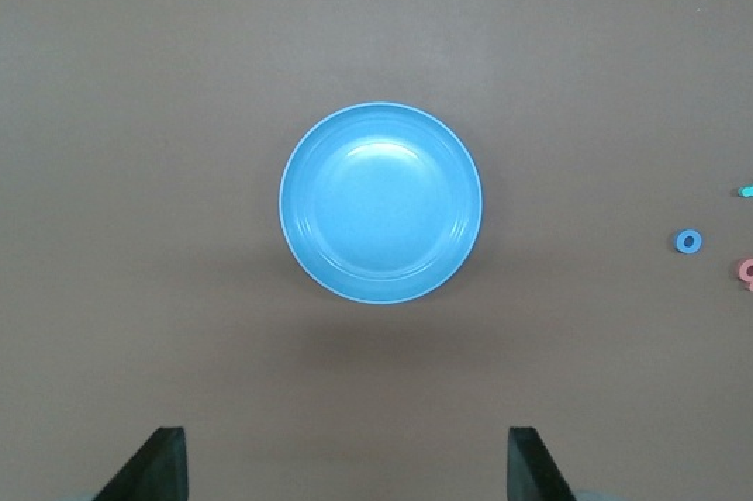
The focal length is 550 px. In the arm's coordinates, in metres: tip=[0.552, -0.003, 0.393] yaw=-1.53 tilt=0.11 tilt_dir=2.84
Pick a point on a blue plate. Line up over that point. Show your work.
Blue plate: at (380, 194)
Going straight down, the gripper lands at: (386, 220)
Offset right in the image ≈ -0.005 m
Offset up in the image ≈ 0.026 m
Image right, in the arm's axes = (cos(yaw), sin(yaw)) = (cos(-1.53), sin(-1.53)) = (0.041, -0.999)
Image up, in the arm's axes = (-sin(yaw), cos(yaw)) = (0.999, 0.041)
Move = offset right × image right + offset up × image up = -0.005 × (0.041, -0.999) + 0.026 × (0.999, 0.041) = (0.026, 0.006) m
New position = tip + move = (0.552, -0.003) + (0.026, 0.006) = (0.578, 0.003) m
Distance to move = √(0.026² + 0.006²) = 0.027 m
Already lined up (within 0.02 m)? 0.027 ≥ 0.02, so no
